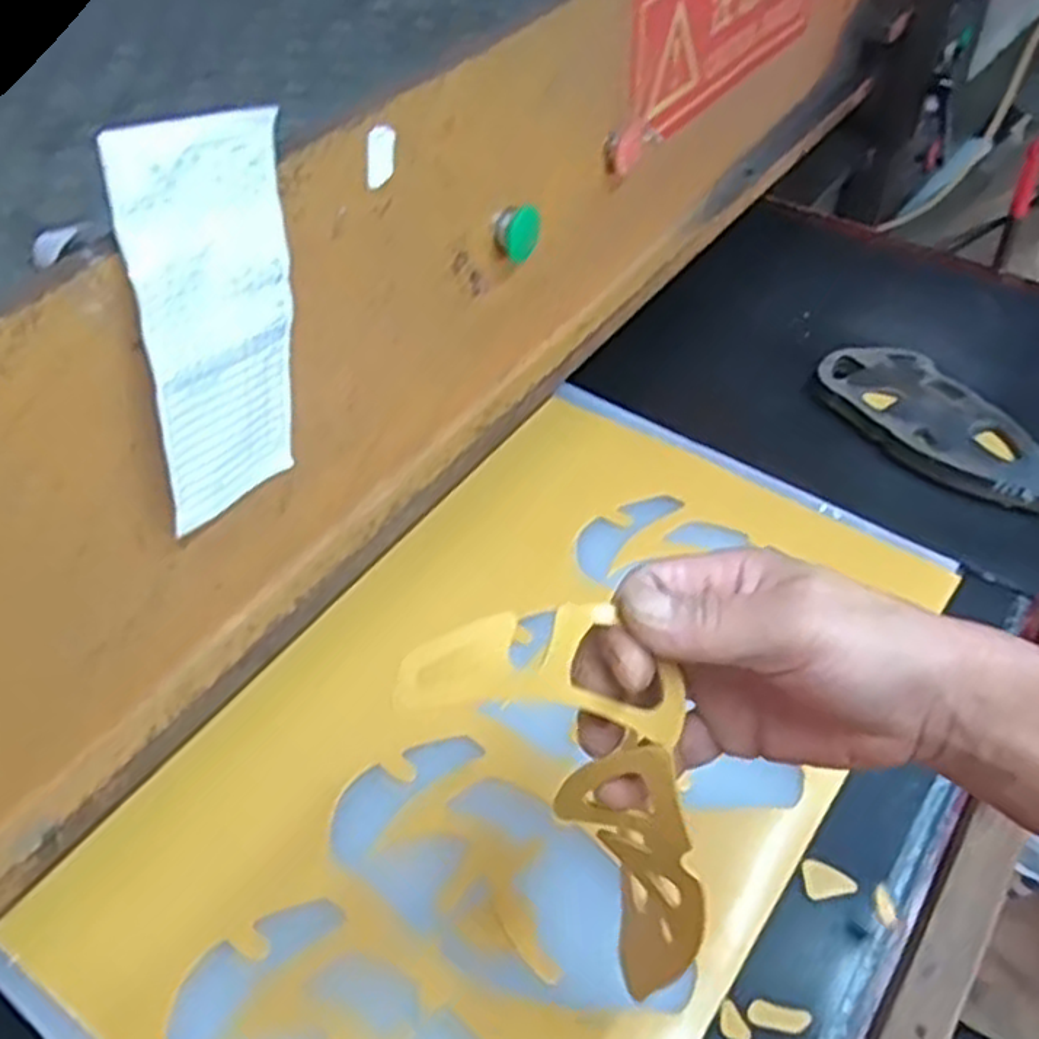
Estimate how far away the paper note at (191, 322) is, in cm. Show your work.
Edges: (178, 117), (239, 501)
True size: about 20.0 cm
Size in the image = sqrt((239 - 178)^2 + (501 - 117)^2) = 389 px
Focal length: about 960 px
Distance = focal length * true size / size in the image = 960 * 20.0 / 389 = 49.4 cm
